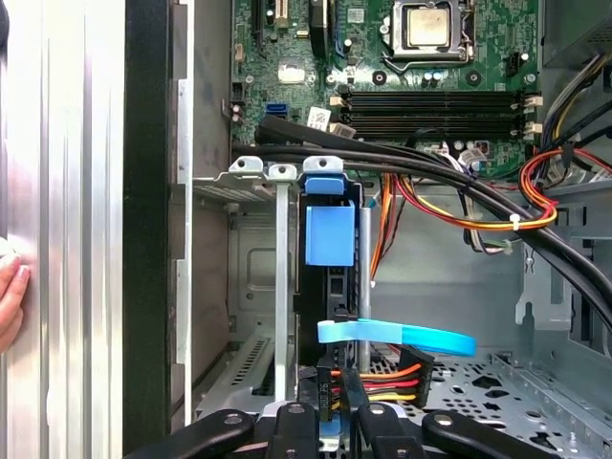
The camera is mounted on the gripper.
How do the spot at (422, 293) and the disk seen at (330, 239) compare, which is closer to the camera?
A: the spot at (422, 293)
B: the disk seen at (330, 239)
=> B
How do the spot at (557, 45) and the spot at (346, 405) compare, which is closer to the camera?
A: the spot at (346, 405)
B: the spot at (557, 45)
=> A
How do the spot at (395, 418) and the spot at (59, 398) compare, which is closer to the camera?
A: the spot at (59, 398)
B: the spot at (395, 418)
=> B
